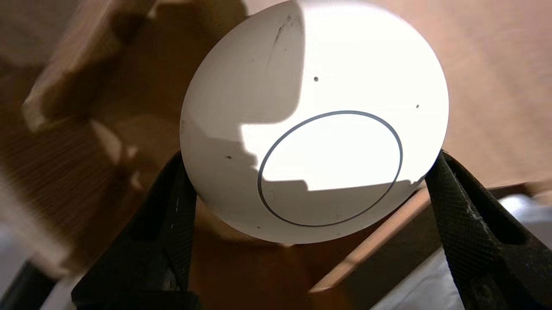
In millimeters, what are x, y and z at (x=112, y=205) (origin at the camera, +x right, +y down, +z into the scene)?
(-132, 39, 220)

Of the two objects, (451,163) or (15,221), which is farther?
(15,221)

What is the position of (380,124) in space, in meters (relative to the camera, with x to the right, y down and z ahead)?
(0.029, -0.009, 0.078)

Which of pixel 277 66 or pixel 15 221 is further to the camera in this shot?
pixel 15 221

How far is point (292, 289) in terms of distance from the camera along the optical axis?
27.2 cm

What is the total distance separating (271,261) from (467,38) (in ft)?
0.829

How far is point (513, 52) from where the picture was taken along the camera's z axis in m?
0.164

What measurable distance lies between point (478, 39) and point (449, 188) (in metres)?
0.126

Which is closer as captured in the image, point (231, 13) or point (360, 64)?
point (360, 64)

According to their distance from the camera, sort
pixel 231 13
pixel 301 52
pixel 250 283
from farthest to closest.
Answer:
pixel 250 283 > pixel 231 13 > pixel 301 52

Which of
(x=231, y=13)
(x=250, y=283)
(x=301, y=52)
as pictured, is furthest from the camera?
(x=250, y=283)

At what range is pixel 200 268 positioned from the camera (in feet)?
0.851

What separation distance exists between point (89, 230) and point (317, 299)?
0.209m

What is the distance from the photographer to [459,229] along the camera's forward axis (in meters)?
0.081

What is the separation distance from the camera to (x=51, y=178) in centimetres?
18.6

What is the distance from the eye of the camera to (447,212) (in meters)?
0.088

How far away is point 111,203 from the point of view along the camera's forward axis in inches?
8.68

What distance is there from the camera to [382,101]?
0.076 meters

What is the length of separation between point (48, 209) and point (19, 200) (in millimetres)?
16

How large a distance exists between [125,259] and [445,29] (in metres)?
0.189

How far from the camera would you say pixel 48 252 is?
18.0 cm

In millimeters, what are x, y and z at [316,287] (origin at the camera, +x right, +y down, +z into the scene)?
(38, 129, 274)

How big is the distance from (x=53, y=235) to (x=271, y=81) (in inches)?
7.60
